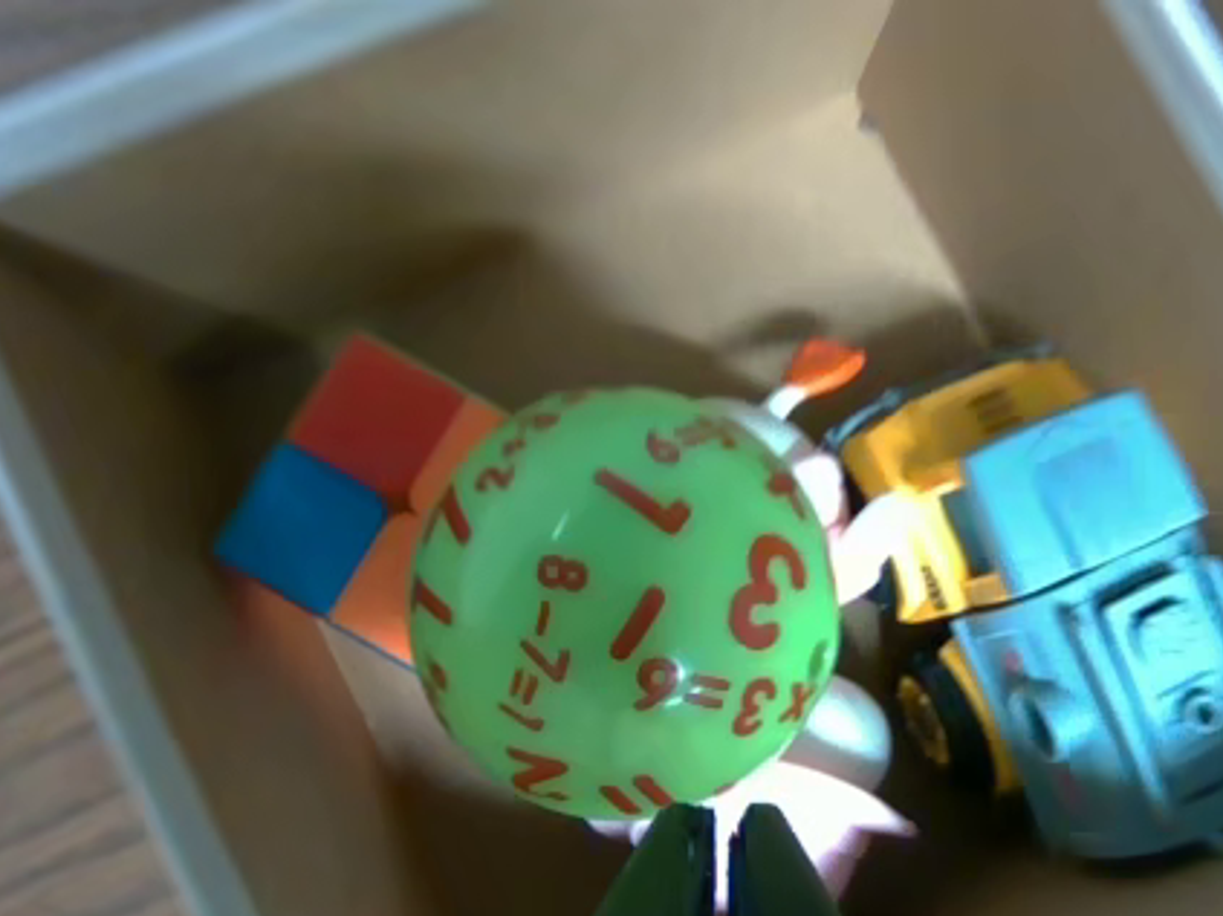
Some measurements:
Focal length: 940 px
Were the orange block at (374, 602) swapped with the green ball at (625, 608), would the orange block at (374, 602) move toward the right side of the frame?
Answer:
yes
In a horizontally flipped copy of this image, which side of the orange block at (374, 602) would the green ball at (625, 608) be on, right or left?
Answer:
left
